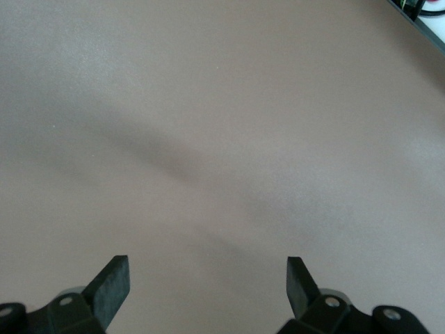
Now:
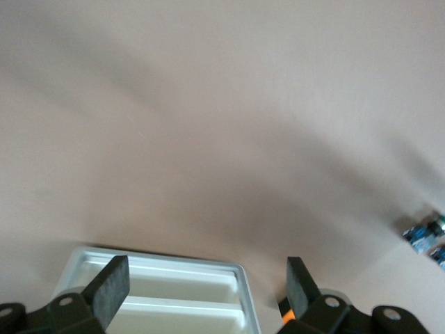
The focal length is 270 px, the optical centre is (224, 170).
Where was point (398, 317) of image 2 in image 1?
on the gripper
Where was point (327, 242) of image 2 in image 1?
out of view
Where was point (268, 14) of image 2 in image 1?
hidden
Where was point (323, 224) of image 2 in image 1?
out of view
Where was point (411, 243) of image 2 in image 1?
out of view
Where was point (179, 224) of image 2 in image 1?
out of view
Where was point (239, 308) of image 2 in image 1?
out of view
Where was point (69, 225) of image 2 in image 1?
out of view
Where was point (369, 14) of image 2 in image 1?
[417, 287]
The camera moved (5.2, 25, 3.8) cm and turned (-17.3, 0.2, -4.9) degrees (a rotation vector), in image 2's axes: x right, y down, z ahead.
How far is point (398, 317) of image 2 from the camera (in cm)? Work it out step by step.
Match in image 1: it moves with the camera, so can't triangulate
Estimated depth ≈ 9.4 cm
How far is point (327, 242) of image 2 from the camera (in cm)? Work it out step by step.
Match in image 1: out of view, so can't triangulate
Estimated depth ≈ 50.4 cm
